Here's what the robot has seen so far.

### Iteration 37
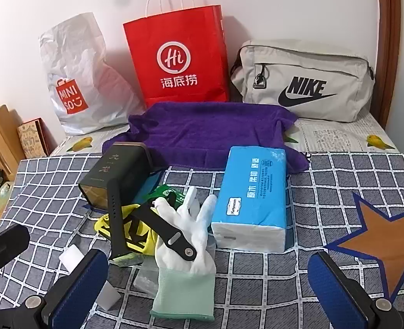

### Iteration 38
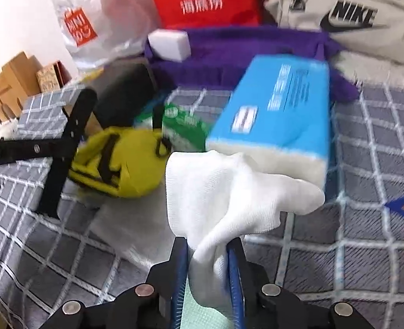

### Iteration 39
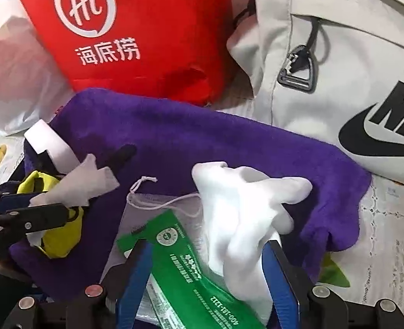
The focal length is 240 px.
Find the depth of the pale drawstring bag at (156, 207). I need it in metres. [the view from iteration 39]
0.202 m
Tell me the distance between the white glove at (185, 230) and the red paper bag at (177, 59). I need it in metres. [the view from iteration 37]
0.434 m
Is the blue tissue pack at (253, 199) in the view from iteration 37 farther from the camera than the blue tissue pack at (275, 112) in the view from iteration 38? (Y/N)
Y
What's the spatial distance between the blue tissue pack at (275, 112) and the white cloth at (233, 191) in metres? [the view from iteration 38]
0.088 m
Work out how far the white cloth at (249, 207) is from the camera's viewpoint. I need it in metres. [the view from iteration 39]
0.134 m
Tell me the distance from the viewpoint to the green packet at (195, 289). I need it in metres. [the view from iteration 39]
0.144 m
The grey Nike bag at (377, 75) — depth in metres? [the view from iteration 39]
0.136 m
